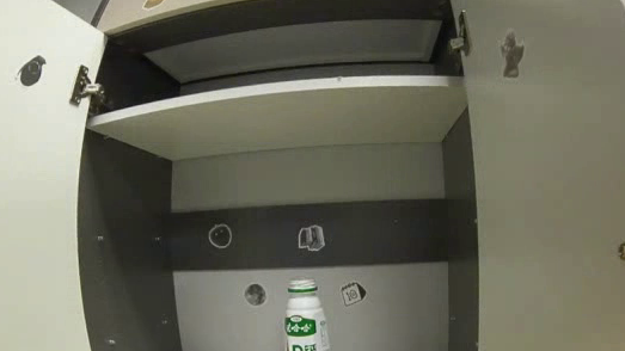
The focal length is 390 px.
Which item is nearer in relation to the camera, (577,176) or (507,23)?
(577,176)

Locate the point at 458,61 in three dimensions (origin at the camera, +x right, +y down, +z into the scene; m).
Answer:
(0.165, -0.163, 0.422)

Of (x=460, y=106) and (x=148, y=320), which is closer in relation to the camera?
(x=460, y=106)

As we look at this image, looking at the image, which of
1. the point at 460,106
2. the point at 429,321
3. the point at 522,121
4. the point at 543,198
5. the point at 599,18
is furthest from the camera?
the point at 429,321

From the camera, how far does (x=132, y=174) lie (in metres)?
0.554

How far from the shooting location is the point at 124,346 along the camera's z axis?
453 mm

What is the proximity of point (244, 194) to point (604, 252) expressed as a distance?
0.609 metres

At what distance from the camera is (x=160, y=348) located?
55.5 cm

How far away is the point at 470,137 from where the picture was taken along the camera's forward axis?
44.1 centimetres

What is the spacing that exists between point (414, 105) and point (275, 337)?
49.8 cm

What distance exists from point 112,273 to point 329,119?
0.382 metres

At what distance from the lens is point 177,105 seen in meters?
0.424

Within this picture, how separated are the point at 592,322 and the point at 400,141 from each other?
1.767 feet

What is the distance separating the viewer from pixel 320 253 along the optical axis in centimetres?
65.6

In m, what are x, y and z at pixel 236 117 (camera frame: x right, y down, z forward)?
(-0.100, -0.088, 0.493)

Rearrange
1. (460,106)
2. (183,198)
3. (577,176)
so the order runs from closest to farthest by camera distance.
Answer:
(577,176) < (460,106) < (183,198)

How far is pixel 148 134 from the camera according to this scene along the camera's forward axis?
0.511 m

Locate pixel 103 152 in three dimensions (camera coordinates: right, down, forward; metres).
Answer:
(-0.286, -0.051, 0.473)

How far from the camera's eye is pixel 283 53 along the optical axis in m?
0.630

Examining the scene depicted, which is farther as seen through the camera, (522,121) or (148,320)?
(148,320)

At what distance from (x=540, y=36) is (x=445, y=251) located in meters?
0.512

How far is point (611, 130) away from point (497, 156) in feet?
0.533

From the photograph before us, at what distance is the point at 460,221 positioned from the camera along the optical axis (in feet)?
1.639
